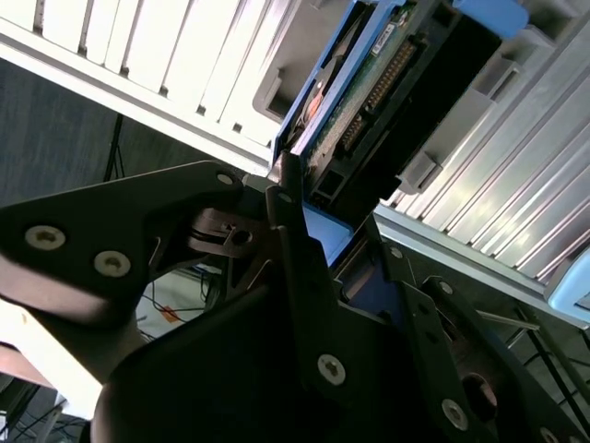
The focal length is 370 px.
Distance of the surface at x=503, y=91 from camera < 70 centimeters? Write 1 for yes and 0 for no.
1
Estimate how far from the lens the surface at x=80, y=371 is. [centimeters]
6.1 centimeters
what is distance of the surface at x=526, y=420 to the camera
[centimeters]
8.1 centimeters
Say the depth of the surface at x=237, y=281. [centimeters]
10.8 centimeters
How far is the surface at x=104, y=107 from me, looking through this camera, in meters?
1.102 meters
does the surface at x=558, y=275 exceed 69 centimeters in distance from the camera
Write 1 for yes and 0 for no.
0
